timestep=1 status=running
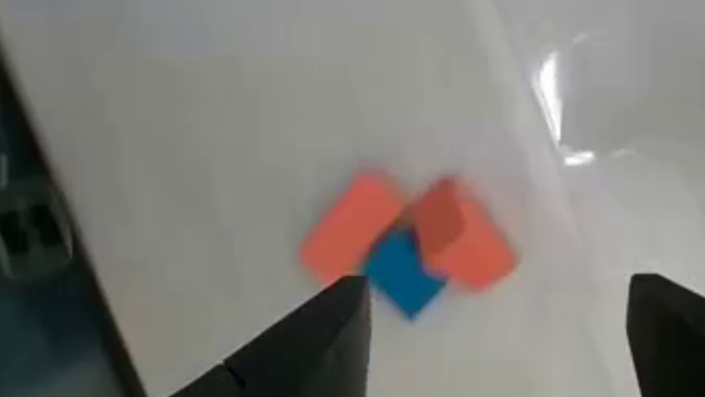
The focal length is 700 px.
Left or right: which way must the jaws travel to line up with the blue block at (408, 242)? left
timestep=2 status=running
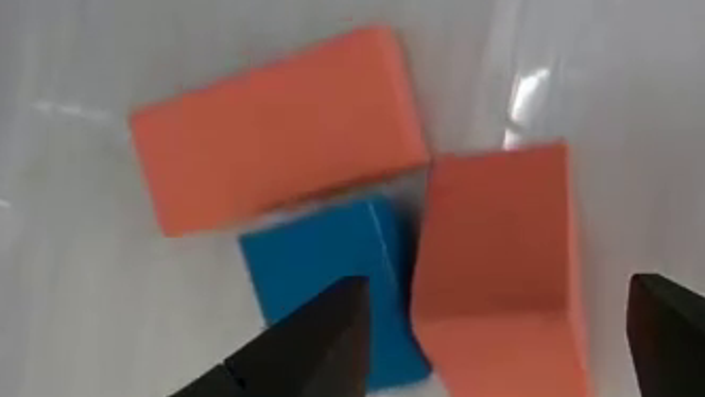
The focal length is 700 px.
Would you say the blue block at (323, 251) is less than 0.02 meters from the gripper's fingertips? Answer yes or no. no
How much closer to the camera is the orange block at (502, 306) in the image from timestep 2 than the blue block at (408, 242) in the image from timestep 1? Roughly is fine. 0.24 meters
